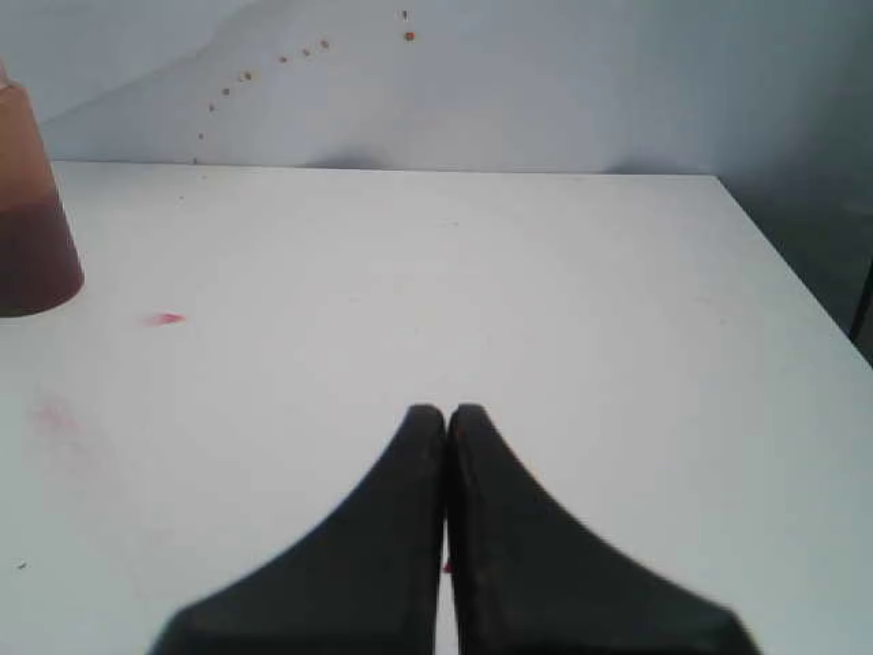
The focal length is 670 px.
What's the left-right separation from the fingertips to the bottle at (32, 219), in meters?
0.250 left

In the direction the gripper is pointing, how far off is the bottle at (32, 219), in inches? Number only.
12.5

